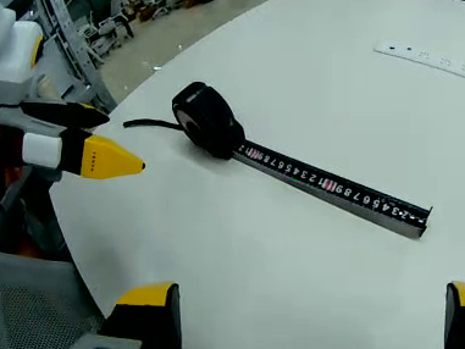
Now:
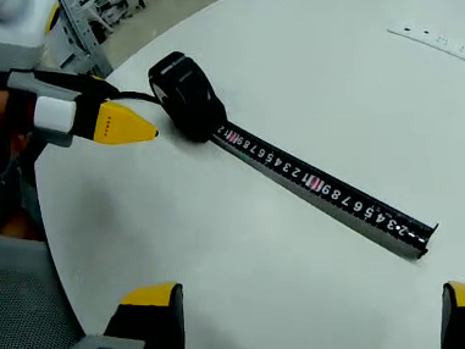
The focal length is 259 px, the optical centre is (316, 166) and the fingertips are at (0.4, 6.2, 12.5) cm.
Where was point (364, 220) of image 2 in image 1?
[373, 210]
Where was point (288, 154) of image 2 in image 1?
[304, 163]
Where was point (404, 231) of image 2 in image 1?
[406, 215]
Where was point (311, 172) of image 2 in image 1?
[325, 176]
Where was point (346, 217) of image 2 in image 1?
[357, 209]
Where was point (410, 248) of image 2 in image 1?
[412, 228]
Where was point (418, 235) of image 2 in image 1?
[417, 217]
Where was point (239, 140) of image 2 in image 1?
[260, 156]
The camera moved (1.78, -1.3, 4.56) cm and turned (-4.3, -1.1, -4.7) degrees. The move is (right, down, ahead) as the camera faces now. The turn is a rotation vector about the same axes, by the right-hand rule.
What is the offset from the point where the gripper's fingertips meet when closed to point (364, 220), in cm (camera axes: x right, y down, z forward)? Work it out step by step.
Same point in image 1: (373, 210)
Lens distortion: small
Corrected for the turn = (373, 210) rotated by (4.3, 1.1, 4.7) degrees = (375, 195)
Disparity in y = 195 - 220 = -25 px
Pixels from centre = 195 - 166 = 29 px
Depth = (focal length × move down - pixels from centre × move ahead) / disparity = (259 × (-1.3) - 29 × 4.56) / (-25) = (-336.7 - 132.24) / (-25) = -468.94 / (-25) = 18.8 cm
Right of the camera = (x - centre x) × depth / focal length = (364 - 316) × 18.8 / 259 = 3.5 cm
Down from the camera = (y - centre y) × depth / focal length = (220 - 166) × 18.8 / 259 = 3.9 cm
Offset = (right, down, depth) - fingertips = (3.5, 3.9, 18.8) - (0.4, 6.2, 12.5) = (3.1, -2.3, 6.3) cm
Would the fingertips close on that exact spot? no
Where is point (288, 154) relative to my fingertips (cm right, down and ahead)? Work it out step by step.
Same point in image 1: (304, 163)
Lens distortion: small
Corrected for the turn = (304, 163) rotated by (4.3, 1.1, 4.7) degrees = (310, 143)
Disparity in x = 310 - 288 = 22 px
Pixels from centre = 310 - 316 = -6 px
Depth = (focal length × move right - pixels from centre × move ahead) / disparity = (259 × 1.78 - (-6) × 4.56) / 22 = (461.02 - (-27.36)) / 22 = 488.38 / 22 = 22.2 cm
Right of the camera = (x - centre x) × depth / focal length = (288 - 316) × 22.2 / 259 = -2.4 cm
Down from the camera = (y - centre y) × depth / focal length = (154 - 166) × 22.2 / 259 = -1.0 cm
Offset = (right, down, depth) - fingertips = (-2.4, -1.0, 22.2) - (0.4, 6.2, 12.5) = (-2.8, -7.2, 9.7) cm
Would the fingertips close on that exact spot? no
